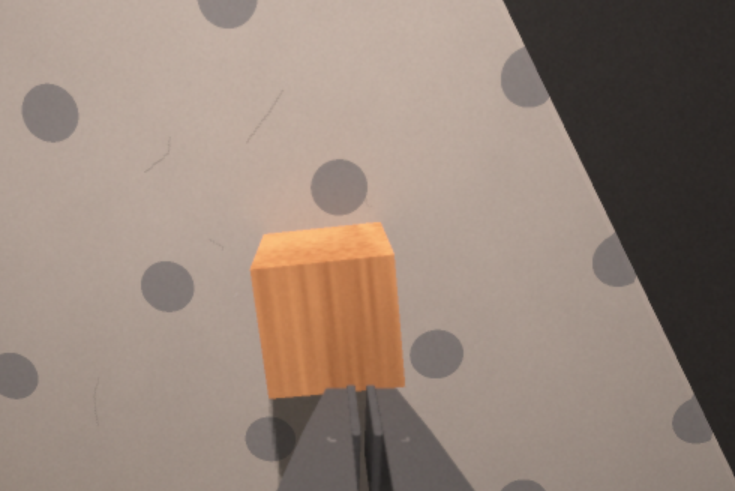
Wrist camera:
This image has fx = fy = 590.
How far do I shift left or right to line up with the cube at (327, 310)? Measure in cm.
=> 0.7 cm left
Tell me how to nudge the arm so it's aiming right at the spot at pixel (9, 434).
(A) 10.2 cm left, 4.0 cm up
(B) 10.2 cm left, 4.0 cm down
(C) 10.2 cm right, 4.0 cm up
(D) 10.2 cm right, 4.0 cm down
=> (B)
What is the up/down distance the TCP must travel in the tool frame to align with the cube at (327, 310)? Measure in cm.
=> 1.8 cm up
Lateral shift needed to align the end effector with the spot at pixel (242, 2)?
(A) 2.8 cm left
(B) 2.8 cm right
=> (A)
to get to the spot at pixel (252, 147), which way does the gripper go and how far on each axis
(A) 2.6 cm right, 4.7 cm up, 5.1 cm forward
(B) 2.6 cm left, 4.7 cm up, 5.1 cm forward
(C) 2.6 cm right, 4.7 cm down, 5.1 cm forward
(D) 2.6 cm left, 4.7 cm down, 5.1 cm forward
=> (B)
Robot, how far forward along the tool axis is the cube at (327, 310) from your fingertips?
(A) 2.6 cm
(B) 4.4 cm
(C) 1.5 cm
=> (C)
